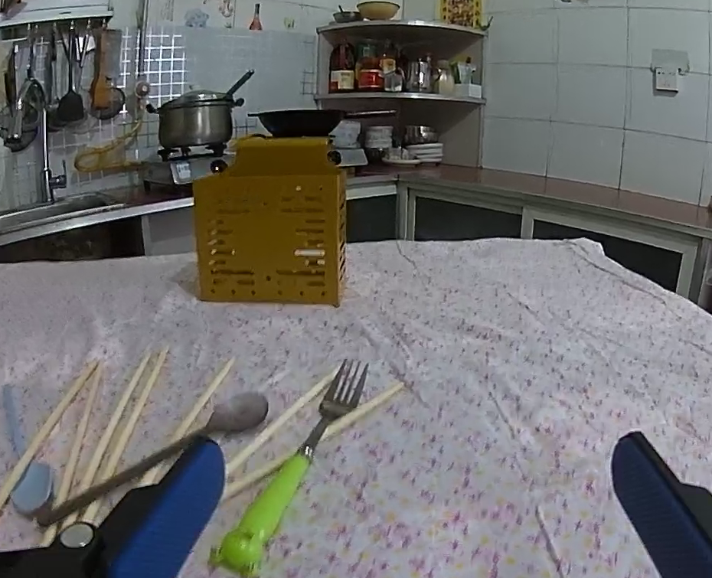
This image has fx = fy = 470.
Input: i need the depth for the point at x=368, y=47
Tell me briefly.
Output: The point at x=368, y=47 is at a depth of 1.91 metres.
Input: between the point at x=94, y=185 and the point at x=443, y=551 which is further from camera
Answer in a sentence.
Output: Checking the point at x=94, y=185 against the point at x=443, y=551, the farther from the camera turns out to be the point at x=94, y=185.
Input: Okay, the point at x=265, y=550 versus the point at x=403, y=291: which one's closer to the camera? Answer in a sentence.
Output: The nearer to the camera, of the point at x=265, y=550 and the point at x=403, y=291, is the point at x=265, y=550.
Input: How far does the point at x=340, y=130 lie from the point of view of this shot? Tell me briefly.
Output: The point at x=340, y=130 sits 1.80 metres from the camera.
